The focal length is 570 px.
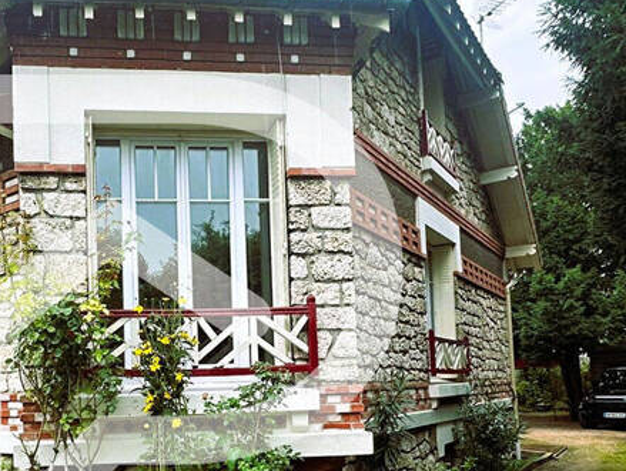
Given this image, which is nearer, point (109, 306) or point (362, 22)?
point (109, 306)

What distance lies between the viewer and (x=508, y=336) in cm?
1309

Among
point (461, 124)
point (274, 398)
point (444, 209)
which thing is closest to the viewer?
point (274, 398)

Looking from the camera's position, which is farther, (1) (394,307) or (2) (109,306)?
(1) (394,307)

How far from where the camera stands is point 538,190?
21978 millimetres

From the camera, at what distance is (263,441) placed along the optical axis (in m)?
4.46

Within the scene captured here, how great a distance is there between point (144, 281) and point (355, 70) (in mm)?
3275

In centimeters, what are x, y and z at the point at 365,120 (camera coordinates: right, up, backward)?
(45, 116, -693)

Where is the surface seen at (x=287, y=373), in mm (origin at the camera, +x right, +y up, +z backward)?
(-247, -1187, -4782)

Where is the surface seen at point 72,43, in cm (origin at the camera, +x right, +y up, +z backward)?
(-220, 168, -515)

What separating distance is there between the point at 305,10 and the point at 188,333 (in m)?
3.10

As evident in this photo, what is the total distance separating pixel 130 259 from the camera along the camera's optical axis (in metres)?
4.94

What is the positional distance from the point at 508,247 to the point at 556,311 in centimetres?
589

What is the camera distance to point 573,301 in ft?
61.8

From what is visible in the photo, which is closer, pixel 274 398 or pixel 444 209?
pixel 274 398

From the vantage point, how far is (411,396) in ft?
22.8

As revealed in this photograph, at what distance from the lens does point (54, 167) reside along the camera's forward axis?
4844mm

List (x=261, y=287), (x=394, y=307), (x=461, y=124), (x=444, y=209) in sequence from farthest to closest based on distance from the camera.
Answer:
(x=461, y=124) > (x=444, y=209) > (x=394, y=307) > (x=261, y=287)

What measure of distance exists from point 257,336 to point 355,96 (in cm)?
304

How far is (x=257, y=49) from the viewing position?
5.73 metres

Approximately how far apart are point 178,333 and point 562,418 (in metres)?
20.6

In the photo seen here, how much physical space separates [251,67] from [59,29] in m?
1.76

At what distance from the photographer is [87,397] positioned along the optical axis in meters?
3.99
